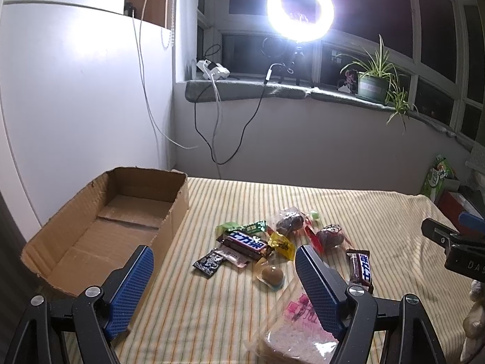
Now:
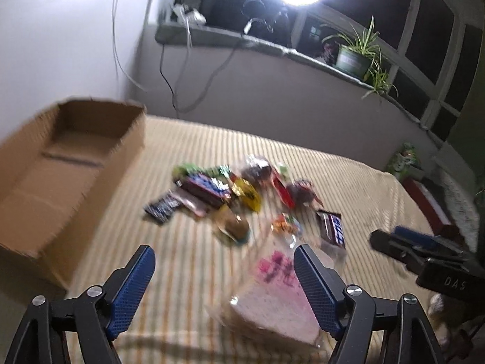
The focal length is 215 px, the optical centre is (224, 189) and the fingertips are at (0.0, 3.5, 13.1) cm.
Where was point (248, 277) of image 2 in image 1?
[280, 317]
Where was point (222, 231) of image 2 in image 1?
[259, 280]
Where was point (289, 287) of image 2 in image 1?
[313, 324]
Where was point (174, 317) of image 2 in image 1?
[218, 350]
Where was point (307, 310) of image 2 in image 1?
[328, 341]
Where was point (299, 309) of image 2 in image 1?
[321, 341]
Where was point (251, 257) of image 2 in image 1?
[284, 299]
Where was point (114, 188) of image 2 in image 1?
[167, 248]
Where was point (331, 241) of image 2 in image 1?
[358, 278]
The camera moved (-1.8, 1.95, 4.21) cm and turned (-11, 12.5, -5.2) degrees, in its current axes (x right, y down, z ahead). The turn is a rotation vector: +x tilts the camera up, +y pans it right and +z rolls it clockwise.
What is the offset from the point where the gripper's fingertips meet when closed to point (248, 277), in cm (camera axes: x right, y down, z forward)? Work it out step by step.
Match in image 1: (280, 317)
Lens distortion: too large to triangulate
Estimated depth ~ 16.7 cm
Right of the camera ~ 2.0 cm
Down from the camera ~ 7.4 cm
From the fingertips = (right, down, depth) - fingertips = (2.0, 7.4, 16.7) - (0.0, 3.5, 13.1) = (2.0, 3.9, 3.6) cm
Between the fingers? no
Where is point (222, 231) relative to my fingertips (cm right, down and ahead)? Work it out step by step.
Match in image 1: (259, 280)
Lens distortion: too large to triangulate
Estimated depth ~ 22.8 cm
Right of the camera = (x - centre x) * depth / focal length = (222 - 224) * 22.8 / 215 = -0.2 cm
Down from the camera = (y - centre y) * depth / focal length = (231 - 189) * 22.8 / 215 = 4.5 cm
From the fingertips = (right, down, depth) - fingertips = (-0.2, 4.5, 22.8) - (0.0, 3.5, 13.1) = (-0.2, 1.0, 9.7) cm
Between the fingers? no
